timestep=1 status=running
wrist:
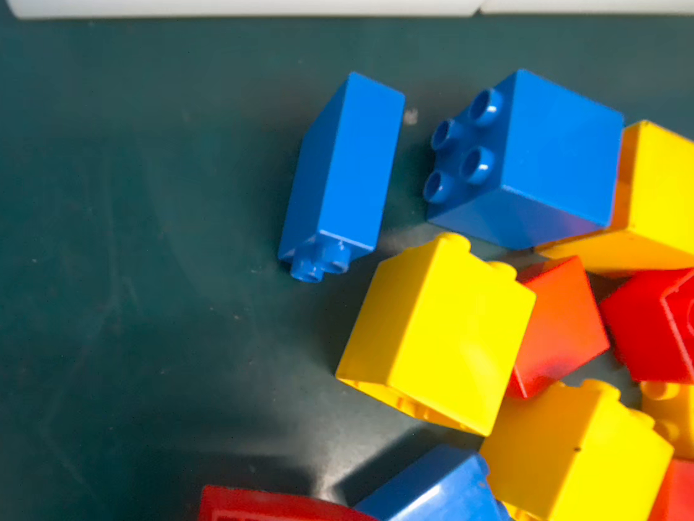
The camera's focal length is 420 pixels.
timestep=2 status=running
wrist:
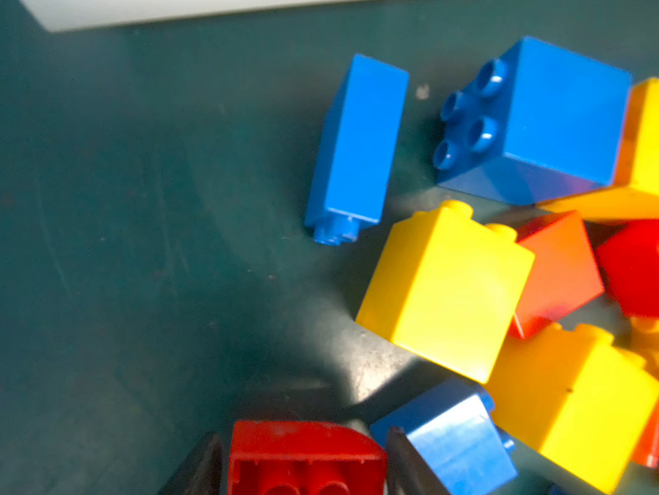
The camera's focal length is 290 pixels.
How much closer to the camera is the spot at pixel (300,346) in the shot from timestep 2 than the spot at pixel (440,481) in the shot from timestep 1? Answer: 2.2 centimeters
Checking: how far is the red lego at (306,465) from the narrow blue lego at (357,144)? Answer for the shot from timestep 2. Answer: 8.8 centimeters
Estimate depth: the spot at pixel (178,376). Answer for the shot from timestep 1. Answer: 10.7 centimeters
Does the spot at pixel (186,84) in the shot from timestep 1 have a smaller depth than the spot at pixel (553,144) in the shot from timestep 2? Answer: nope
